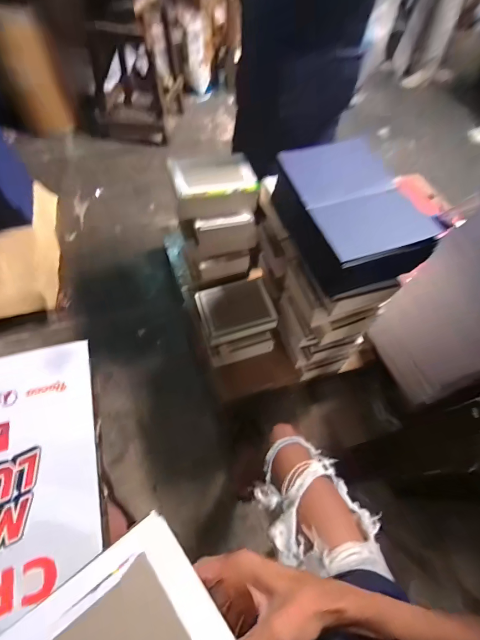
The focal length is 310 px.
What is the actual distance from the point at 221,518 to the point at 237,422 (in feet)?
1.03

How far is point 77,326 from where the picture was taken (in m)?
1.23

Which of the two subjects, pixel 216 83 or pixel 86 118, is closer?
pixel 86 118

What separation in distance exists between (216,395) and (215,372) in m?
0.08

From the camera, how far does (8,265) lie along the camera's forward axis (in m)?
1.28

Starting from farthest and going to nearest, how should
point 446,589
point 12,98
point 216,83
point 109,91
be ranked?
point 216,83, point 109,91, point 12,98, point 446,589

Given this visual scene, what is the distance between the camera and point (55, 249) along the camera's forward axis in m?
1.39

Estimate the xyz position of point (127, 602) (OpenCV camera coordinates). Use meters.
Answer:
(-0.122, 0.306, 0.341)

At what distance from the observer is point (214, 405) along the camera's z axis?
1173mm

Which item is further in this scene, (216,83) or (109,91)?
(216,83)

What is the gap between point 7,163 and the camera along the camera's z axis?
132.3cm

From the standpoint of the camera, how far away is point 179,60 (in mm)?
2031

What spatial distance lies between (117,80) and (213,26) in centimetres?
74.6

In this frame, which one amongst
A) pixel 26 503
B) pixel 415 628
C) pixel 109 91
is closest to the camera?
pixel 415 628

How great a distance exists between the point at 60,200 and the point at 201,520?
1.65m

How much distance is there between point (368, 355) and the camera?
1.21 meters

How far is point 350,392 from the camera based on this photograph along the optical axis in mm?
1224

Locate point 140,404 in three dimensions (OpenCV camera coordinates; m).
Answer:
(-0.373, 0.317, 1.178)

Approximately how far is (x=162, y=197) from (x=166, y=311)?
77.9 cm

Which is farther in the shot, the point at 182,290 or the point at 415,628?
the point at 182,290

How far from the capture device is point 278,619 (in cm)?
25.4

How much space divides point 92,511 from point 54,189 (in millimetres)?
1807

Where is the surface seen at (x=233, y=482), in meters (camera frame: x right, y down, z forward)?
(-0.022, 0.573, 1.106)
